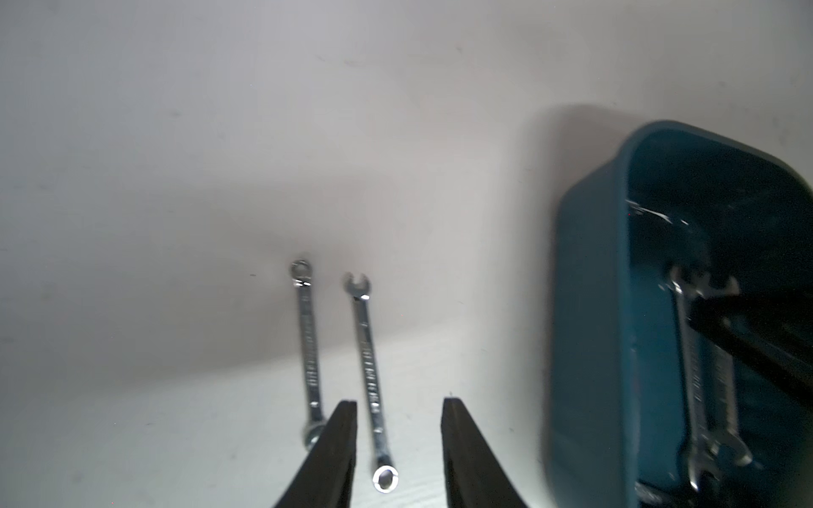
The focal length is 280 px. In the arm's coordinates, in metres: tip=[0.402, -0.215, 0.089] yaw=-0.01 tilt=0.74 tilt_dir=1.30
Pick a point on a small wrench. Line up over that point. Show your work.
Small wrench: pixel (369, 374)
Spot straight below the gripper: (374, 373)
Error right in the picture ≈ -0.003 m
Error up in the picture ≈ 0.000 m
Picture right, in the arm's axes = (cos(yaw), sin(yaw)) = (cos(-0.01), sin(-0.01)) = (1.000, -0.010)
Picture up, in the arm's axes = (-sin(yaw), cos(yaw)) = (0.010, 1.000)
Move = error right * picture right + error up * picture up = -0.003 * (1.000, -0.010) + 0.000 * (0.010, 1.000) = (-0.003, 0.000) m
Goal = tip + move = (0.402, -0.215) + (-0.003, 0.000) = (0.399, -0.215) m
Distance to move = sqrt((-0.003)^2 + 0.000^2) = 0.003 m
Lined up already (within 0.02 m)? 0.003 < 0.02, so yes
